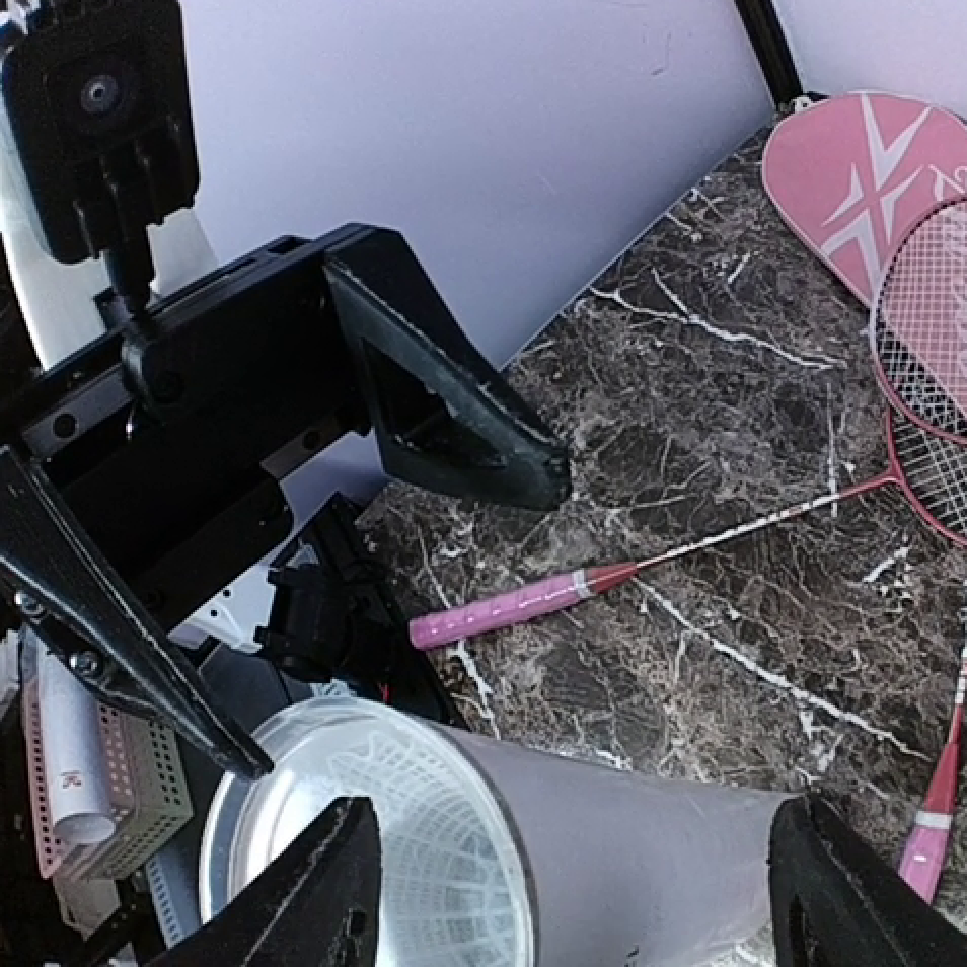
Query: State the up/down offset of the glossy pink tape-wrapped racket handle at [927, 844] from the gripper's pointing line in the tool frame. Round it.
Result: down by 10 in
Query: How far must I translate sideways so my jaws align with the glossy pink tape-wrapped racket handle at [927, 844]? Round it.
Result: right by 8 in
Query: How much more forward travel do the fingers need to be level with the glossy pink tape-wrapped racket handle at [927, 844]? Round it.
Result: 6 in
